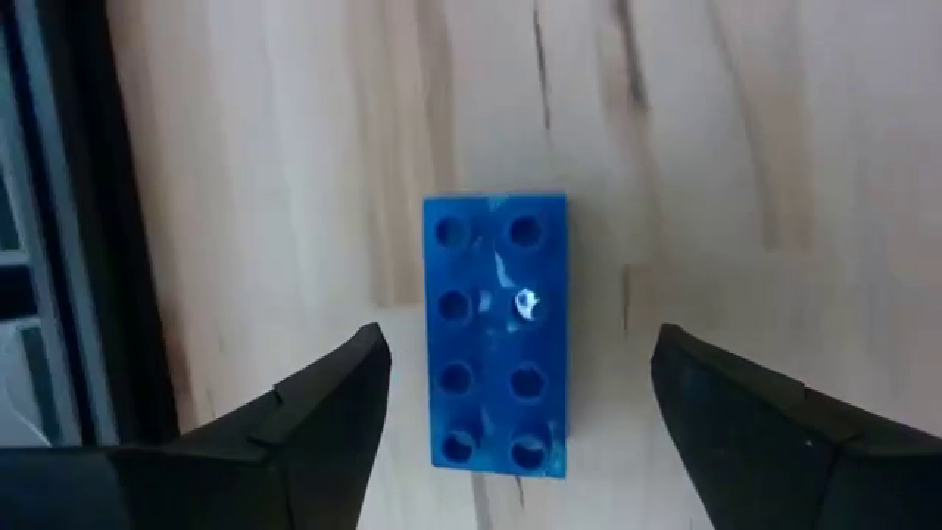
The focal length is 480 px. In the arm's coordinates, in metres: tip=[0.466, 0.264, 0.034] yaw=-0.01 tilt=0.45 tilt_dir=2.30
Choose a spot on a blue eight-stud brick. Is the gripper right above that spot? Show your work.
Blue eight-stud brick: at (496, 333)
Going straight down, the gripper lands at: (519, 352)
Gap right in the picture: about -0.005 m
Gap up in the picture: about 0.004 m
Picture right, in the arm's axes = (cos(yaw), sin(yaw)) = (cos(-0.01), sin(-0.01)) = (1.000, -0.010)
Picture up, in the arm's axes = (-sin(yaw), cos(yaw)) = (0.010, 1.000)
Move = gap right * picture right + gap up * picture up = -0.005 * (1.000, -0.010) + 0.004 * (0.010, 1.000) = (-0.005, 0.004) m
Goal = tip + move = (0.466, 0.264) + (-0.005, 0.004) = (0.461, 0.268) m
Length of the move = sqrt((-0.005)^2 + 0.004^2) = 0.006 m
Lined up (within 0.02 m)? 0.006 < 0.02, so yes
